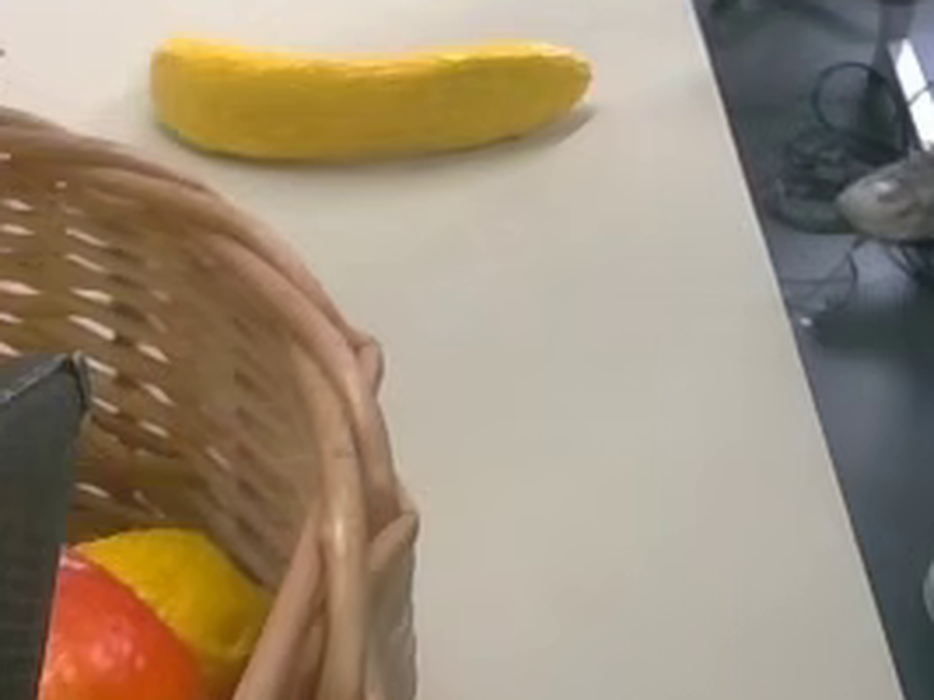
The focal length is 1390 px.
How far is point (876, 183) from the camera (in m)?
1.59
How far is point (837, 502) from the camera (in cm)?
31.4
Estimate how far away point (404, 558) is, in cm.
16.5
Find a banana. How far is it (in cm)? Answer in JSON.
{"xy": [236, 99], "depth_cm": 43.6}
